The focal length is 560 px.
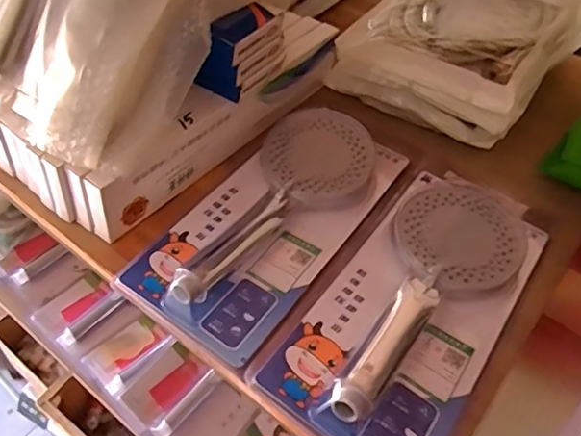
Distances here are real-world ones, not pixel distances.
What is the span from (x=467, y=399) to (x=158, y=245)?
0.891ft

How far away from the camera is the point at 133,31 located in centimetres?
42.0

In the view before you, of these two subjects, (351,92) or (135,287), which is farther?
(351,92)

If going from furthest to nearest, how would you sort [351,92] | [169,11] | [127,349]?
[127,349] > [351,92] > [169,11]

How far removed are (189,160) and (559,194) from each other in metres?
0.363

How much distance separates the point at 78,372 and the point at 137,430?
15.0cm

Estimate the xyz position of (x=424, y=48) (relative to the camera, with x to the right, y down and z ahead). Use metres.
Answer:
(0.130, -0.166, 0.570)

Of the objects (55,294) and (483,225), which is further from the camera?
(55,294)

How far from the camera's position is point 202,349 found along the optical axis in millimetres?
433

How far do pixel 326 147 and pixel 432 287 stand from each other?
163 mm

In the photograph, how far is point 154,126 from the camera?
438mm

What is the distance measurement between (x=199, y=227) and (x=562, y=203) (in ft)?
1.160

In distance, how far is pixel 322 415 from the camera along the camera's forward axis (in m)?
0.387

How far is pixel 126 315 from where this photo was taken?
955mm

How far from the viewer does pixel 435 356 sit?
44.3 centimetres

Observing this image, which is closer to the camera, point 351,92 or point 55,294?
point 351,92

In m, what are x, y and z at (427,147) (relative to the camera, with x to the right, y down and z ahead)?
(0.144, -0.075, 0.617)

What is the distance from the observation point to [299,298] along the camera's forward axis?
1.520 ft

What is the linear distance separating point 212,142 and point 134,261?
0.136 m

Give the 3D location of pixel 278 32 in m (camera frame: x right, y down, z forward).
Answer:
(-0.012, -0.167, 0.507)

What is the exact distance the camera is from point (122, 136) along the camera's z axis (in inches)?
17.51

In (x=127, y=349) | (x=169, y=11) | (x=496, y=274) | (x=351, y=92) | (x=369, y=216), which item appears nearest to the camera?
(x=169, y=11)

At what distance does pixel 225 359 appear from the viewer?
421 mm
